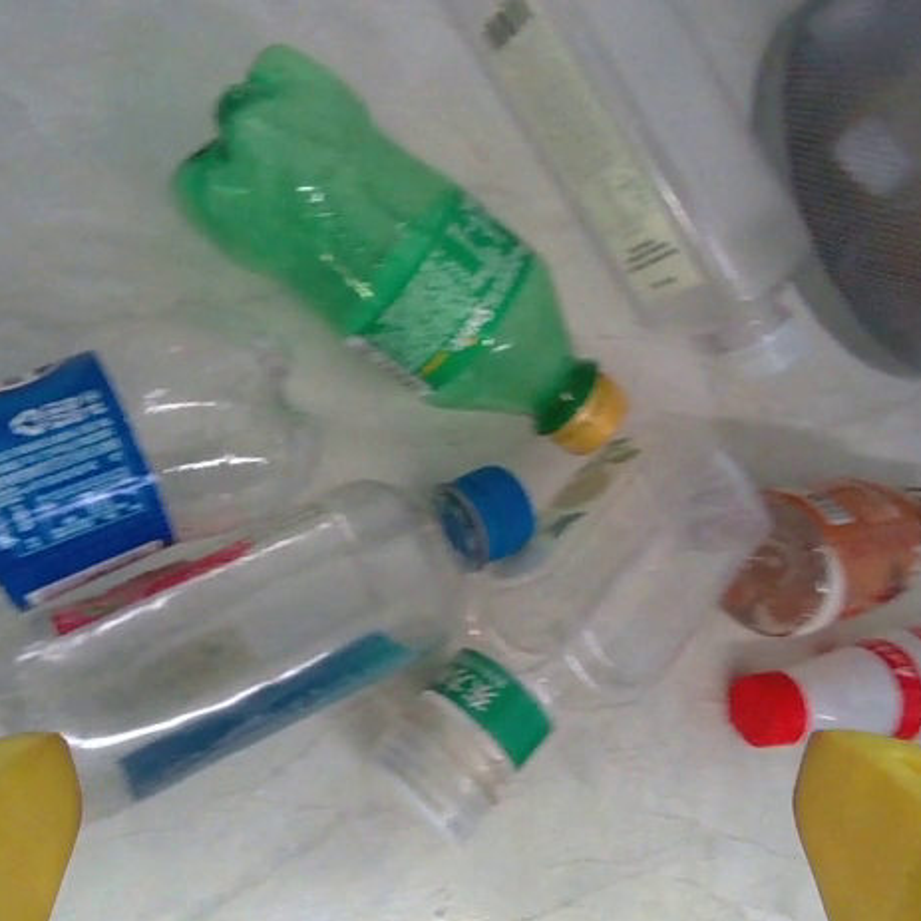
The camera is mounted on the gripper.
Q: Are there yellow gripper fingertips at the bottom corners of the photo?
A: Yes, a yellow fingertip shows in each bottom corner.
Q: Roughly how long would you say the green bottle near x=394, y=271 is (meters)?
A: 0.145 m
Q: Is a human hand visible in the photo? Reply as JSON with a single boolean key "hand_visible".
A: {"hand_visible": false}
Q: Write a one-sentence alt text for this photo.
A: Assorted plastic bottles and containers lie scattered on a pale surface, seen from above a gripper.
